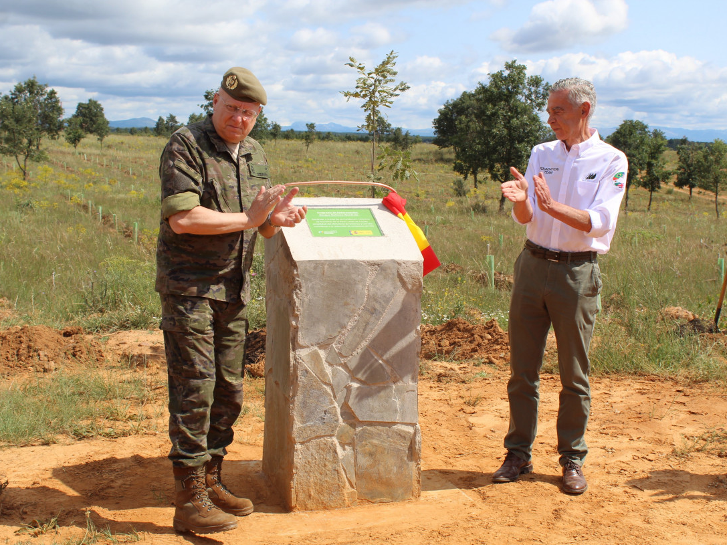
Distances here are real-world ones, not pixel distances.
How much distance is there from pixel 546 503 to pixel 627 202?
3059cm

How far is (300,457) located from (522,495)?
1249 millimetres

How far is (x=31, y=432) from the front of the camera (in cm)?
400

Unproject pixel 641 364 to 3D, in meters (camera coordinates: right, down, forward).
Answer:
(2.54, 0.84, 5.39)

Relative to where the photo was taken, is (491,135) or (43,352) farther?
(491,135)

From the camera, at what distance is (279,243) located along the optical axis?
3.14 m

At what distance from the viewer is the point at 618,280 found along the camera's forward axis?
7472 millimetres

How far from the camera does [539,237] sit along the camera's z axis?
10.7 feet

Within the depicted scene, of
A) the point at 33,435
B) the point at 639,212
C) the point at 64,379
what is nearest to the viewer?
the point at 33,435

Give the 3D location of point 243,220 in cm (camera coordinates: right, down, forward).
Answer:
(-53, -23, 265)

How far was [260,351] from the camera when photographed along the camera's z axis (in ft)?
19.6

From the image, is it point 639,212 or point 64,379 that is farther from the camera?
point 639,212

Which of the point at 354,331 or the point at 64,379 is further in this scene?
the point at 64,379

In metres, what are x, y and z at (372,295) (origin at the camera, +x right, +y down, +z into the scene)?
(0.04, 0.11, 2.96)

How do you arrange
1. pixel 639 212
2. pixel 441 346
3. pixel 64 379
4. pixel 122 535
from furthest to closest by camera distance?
pixel 639 212 → pixel 441 346 → pixel 64 379 → pixel 122 535

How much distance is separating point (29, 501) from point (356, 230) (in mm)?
2198

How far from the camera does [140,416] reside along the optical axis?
173 inches

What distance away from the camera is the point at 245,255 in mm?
2958

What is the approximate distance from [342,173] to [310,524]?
3195 cm

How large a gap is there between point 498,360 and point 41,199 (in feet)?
44.2

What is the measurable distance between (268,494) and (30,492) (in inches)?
49.5

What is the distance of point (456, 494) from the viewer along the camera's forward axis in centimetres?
330

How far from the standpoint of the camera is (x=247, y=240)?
299 centimetres
